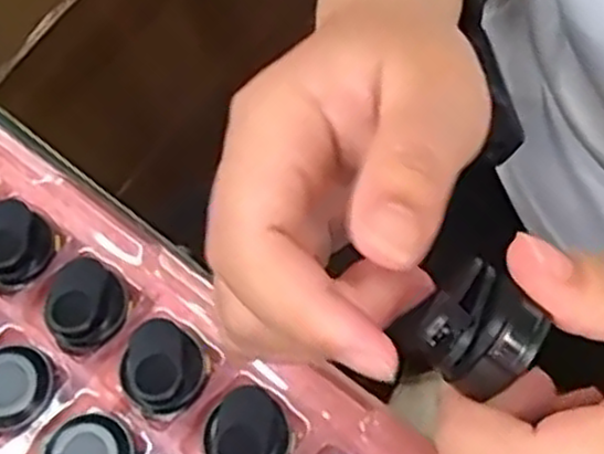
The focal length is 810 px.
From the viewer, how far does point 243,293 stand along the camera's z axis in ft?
0.576

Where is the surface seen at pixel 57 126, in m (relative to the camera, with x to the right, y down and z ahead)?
(-0.170, -0.070, 0.567)

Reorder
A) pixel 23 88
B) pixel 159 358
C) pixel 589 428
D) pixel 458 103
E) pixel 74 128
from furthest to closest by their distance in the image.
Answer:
pixel 74 128 > pixel 23 88 > pixel 159 358 > pixel 458 103 > pixel 589 428

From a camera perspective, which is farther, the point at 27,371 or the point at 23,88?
the point at 23,88

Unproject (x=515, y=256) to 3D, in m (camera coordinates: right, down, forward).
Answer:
(0.048, 0.007, 0.181)

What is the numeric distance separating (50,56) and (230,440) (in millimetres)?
344

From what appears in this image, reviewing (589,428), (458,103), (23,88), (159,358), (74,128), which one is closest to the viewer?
(589,428)

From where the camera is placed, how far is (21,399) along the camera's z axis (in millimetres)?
275

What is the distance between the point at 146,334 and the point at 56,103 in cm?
32.4

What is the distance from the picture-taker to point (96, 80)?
1.888 feet

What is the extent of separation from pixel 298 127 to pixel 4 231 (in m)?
0.148

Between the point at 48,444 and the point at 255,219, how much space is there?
5.35 inches

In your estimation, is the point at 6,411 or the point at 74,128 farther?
the point at 74,128

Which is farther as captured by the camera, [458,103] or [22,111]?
[22,111]

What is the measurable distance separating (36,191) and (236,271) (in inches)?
6.51

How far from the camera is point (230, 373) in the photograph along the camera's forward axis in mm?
275

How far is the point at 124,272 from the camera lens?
296mm

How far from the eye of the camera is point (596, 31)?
28.2 centimetres

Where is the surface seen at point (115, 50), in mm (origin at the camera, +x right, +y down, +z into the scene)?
(-133, -126, 577)

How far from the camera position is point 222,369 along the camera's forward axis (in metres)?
0.276

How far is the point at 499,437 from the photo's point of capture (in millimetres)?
169

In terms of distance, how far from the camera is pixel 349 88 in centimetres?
19.8

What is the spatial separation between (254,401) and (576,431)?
0.403ft
